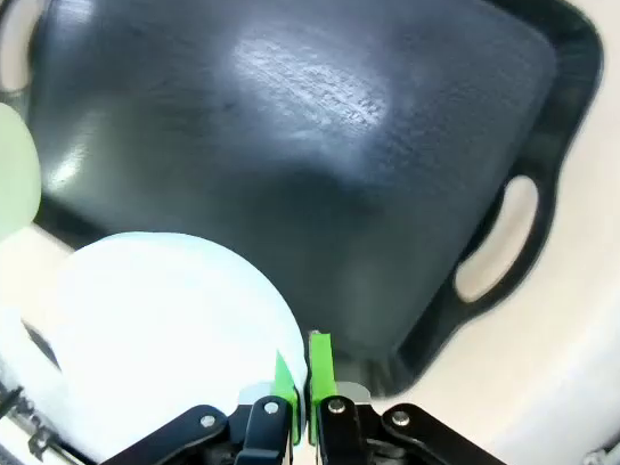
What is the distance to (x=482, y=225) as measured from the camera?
9.56 inches

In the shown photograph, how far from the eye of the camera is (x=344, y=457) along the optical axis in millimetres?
85

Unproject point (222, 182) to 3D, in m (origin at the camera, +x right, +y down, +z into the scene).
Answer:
(-0.058, -0.033, 0.270)

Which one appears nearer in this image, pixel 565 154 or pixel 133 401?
pixel 133 401

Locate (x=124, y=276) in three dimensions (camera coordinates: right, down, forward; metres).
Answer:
(-0.069, 0.016, 0.143)

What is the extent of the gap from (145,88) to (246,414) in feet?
0.763

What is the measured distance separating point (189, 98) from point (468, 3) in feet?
0.593

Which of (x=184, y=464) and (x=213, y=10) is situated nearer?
(x=184, y=464)

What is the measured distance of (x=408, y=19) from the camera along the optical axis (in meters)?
0.207

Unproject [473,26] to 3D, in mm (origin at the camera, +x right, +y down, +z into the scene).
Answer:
(92, -116, 201)

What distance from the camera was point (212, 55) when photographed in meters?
0.238

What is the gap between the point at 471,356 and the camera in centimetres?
28.3

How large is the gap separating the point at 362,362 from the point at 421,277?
0.264 feet

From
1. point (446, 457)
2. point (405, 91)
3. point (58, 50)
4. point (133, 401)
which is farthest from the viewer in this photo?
point (58, 50)

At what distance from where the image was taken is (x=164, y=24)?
235 mm

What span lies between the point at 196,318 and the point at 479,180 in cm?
17.9

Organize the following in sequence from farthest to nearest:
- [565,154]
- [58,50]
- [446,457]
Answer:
1. [58,50]
2. [565,154]
3. [446,457]

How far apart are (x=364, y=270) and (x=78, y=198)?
0.770ft

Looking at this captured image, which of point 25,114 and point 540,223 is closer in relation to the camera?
point 540,223

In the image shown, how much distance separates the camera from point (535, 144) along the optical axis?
21.3 cm

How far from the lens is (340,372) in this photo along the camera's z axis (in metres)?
0.289

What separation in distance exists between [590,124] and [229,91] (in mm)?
226

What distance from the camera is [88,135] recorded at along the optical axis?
278mm
